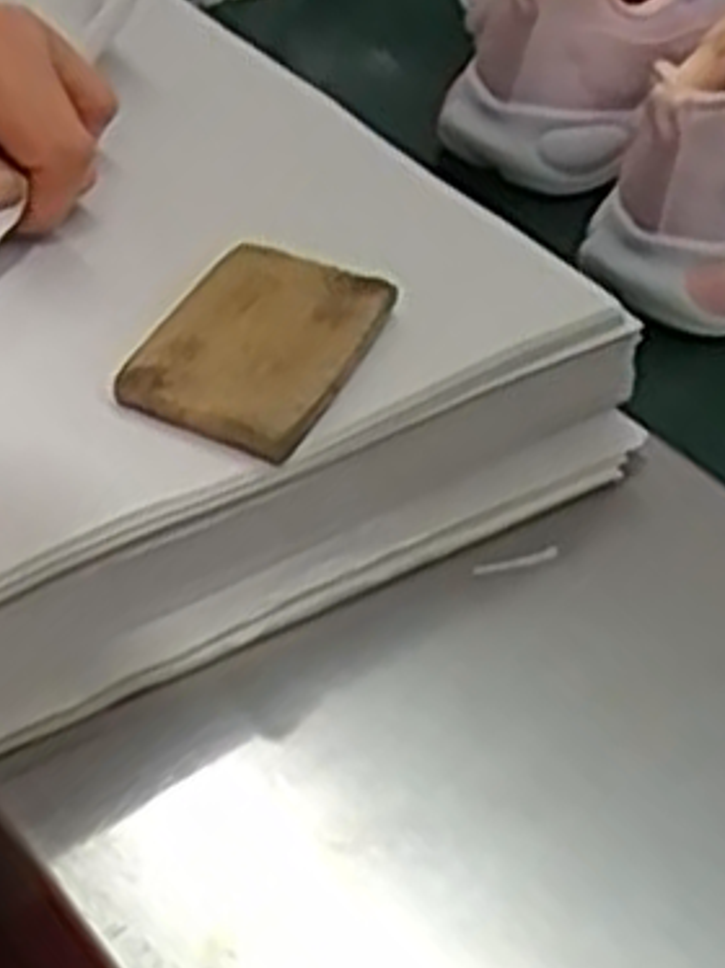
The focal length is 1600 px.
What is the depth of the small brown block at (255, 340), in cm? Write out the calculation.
Edges: (115, 400), (397, 290)
Physical size ~ 8.1 cm
Apparent size = sqrt((397 - 115)**2 + (400 - 290)**2) = 303 px
Depth = focal length * physical size / apparent size = 1600 * 8.1 / 303 = 42.8 cm
